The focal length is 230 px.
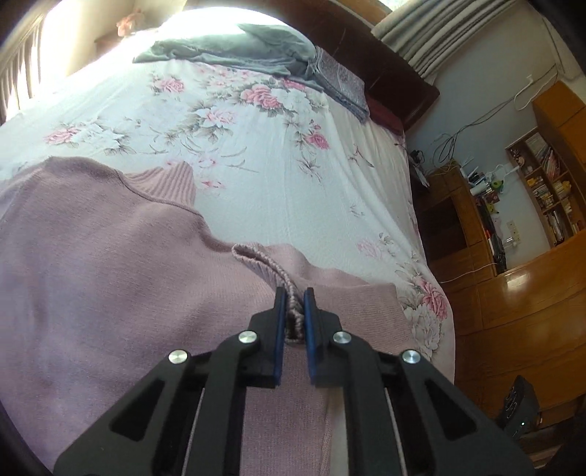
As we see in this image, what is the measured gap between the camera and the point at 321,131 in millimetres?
712

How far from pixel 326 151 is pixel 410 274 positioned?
1.497 ft

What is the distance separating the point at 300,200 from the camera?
0.49 meters

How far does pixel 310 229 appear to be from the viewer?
45.2cm

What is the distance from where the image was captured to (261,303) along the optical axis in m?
0.21

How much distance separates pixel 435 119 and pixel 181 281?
2.03m

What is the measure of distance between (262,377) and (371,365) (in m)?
0.04

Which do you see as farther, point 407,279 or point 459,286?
point 459,286

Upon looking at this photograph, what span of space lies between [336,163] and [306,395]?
0.64 m

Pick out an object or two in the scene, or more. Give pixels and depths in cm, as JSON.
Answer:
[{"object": "dusty-pink knit sweater", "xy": [109, 278], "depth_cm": 14.5}, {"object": "folded patterned cloth", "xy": [340, 82], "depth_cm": 99.1}, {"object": "floral bedspread", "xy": [256, 164], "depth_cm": 49.5}, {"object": "grey blanket", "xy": [238, 51], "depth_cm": 65.5}]

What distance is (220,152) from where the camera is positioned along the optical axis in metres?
0.47

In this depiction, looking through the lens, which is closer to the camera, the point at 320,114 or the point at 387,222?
the point at 387,222

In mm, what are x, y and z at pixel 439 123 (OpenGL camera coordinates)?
(1221, 976, -1417)

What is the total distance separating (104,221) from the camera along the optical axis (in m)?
0.17

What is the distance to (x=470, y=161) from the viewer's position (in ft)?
5.29

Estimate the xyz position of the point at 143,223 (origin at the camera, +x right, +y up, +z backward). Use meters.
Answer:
(-0.155, 0.016, -0.194)

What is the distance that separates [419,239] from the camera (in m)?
0.95
